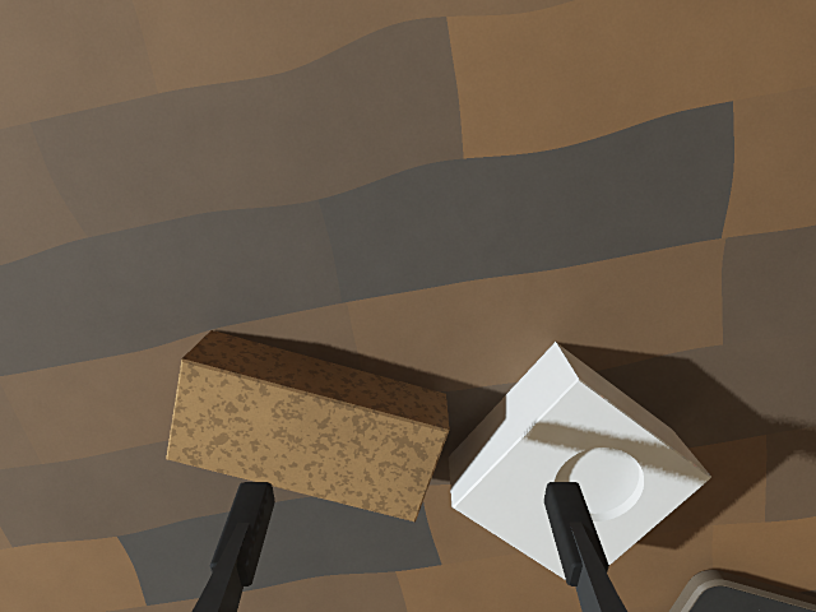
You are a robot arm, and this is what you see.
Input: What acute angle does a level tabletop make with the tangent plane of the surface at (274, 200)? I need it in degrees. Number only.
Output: 0
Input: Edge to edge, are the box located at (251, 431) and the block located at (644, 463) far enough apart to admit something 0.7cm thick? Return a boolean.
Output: true
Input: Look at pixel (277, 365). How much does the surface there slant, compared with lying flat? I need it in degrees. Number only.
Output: 90
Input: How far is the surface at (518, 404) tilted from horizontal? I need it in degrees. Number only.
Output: 90
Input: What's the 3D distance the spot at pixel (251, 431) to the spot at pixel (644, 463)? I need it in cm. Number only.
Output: 13.5
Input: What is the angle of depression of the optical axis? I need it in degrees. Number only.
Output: 71
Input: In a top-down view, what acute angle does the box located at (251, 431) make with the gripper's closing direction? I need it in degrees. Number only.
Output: 16
